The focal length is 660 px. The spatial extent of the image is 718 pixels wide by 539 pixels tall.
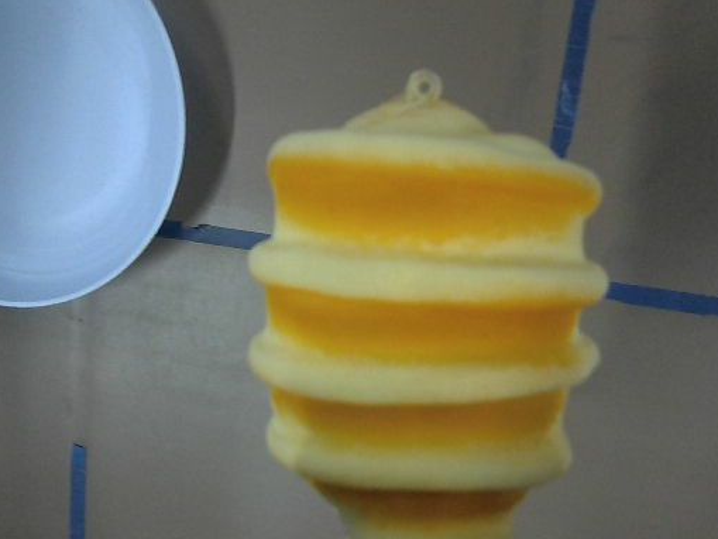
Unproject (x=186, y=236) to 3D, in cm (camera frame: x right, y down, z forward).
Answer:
(-9.3, -1.8, 35.6)

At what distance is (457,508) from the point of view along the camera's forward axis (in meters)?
0.112

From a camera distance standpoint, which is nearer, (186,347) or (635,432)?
(635,432)

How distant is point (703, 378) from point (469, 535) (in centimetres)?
26.7

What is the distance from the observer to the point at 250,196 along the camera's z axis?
34.7 cm

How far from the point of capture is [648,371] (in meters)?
0.334

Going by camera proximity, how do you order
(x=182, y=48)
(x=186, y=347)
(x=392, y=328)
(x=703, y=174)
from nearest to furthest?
(x=392, y=328), (x=703, y=174), (x=182, y=48), (x=186, y=347)

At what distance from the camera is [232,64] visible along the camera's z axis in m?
0.336

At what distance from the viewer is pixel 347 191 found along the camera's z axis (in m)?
0.108

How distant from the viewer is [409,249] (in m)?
0.108

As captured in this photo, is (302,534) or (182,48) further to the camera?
(302,534)

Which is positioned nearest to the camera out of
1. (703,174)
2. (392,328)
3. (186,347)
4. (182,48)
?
(392,328)

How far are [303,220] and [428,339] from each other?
30mm

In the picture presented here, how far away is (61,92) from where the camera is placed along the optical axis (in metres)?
0.350

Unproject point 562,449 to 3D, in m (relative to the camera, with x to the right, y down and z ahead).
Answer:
(0.039, 0.034, 0.124)

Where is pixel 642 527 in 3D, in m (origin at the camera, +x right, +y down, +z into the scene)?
(0.153, 0.139, 0.349)

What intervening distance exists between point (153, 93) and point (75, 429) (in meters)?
0.201

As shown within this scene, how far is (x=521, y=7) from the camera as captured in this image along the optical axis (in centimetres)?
31.3

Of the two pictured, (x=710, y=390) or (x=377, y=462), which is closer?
(x=377, y=462)

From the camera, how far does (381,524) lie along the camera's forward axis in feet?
0.371

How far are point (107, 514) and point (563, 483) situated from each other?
268 mm

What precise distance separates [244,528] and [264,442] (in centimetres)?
5.7

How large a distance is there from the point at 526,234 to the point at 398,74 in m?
0.233
